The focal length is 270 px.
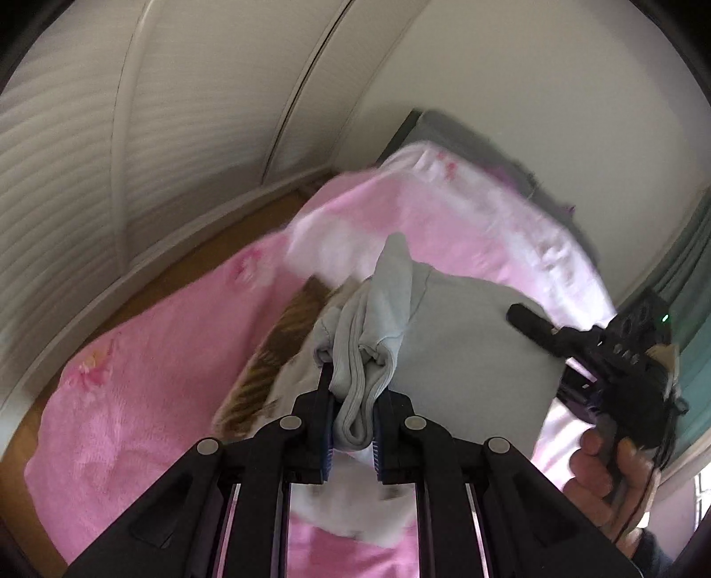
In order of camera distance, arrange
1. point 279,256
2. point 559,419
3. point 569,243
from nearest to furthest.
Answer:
point 279,256 < point 559,419 < point 569,243

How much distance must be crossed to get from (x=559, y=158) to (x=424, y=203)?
189.2cm

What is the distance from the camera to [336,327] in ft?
0.37

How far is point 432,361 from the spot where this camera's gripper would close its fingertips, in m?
0.05

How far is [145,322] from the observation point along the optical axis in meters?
0.20

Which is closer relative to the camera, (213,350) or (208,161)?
(213,350)

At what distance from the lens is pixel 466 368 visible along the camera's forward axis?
15.0cm

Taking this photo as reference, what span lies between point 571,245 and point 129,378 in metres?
1.04

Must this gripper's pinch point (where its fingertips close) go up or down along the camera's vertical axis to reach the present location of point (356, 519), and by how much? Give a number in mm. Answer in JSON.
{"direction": "down", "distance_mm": 116}

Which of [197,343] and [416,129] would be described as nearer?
[197,343]

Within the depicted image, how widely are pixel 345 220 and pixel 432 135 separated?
1.46m

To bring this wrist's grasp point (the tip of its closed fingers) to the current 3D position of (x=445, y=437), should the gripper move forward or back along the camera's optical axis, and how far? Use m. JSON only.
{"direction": "back", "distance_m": 0.062}

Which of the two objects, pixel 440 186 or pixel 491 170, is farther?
pixel 491 170

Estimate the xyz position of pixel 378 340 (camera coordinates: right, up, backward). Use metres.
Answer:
(0.010, -0.014, -0.100)

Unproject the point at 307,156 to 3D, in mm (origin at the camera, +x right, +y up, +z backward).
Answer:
(-295, 955, -1613)

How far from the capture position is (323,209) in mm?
437

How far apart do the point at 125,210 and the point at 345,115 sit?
1.64 meters

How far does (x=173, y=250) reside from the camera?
92.4cm

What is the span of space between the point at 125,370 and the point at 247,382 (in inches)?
4.72

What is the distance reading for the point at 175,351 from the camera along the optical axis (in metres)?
0.21

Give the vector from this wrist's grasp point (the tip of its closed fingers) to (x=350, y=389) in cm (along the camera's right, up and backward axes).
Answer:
(0.0, 0.4, 3.8)

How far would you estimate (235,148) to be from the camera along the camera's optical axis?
936 mm

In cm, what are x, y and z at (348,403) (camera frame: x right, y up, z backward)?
(-0.1, -3.5, -9.0)

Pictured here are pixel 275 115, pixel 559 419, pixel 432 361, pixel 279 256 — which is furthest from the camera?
pixel 275 115

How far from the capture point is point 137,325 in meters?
0.20

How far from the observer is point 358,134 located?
1851 millimetres

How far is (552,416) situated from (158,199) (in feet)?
4.02
